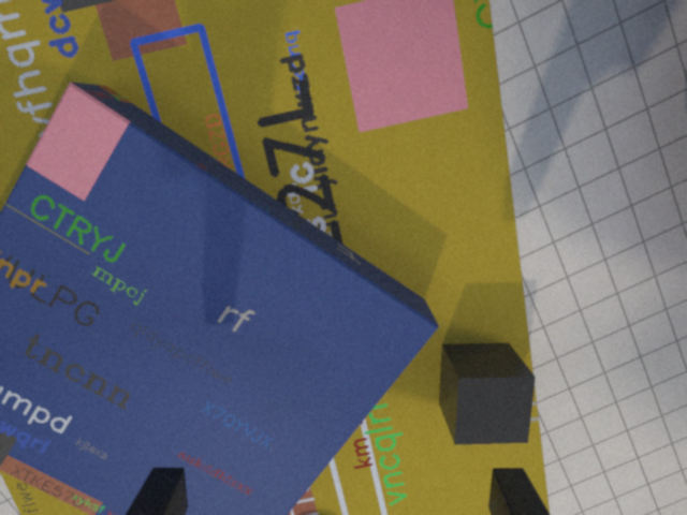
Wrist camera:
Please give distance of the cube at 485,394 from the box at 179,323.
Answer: 4.1 in or so.
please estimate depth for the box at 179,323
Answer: 6.4 in or so.
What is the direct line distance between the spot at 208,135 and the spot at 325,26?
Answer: 2.1 in
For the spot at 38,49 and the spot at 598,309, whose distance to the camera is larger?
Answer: The spot at 598,309, I'd say.
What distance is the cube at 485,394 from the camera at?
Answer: 6.8 in, roughly.
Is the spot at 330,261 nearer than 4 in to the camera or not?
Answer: No.
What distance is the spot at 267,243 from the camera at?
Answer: Close to 6.2 in.
